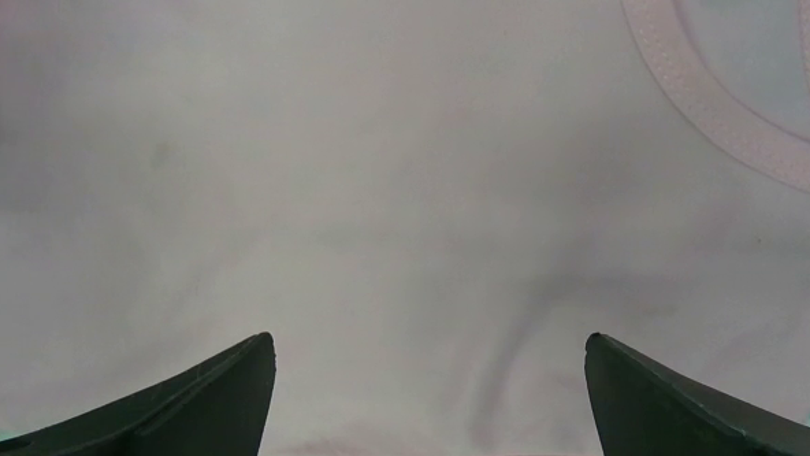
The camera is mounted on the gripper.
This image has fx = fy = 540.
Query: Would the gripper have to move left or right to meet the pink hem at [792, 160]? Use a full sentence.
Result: Measured against the claw, the pink hem at [792, 160] lies right.
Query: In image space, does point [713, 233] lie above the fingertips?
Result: Yes.
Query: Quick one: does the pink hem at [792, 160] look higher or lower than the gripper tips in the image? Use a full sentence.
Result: The pink hem at [792, 160] is higher in the image.
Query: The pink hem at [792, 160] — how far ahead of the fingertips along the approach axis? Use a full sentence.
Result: Only counting the approach direction, the pink hem at [792, 160] is forward of the fingertip plane by 63 millimetres.
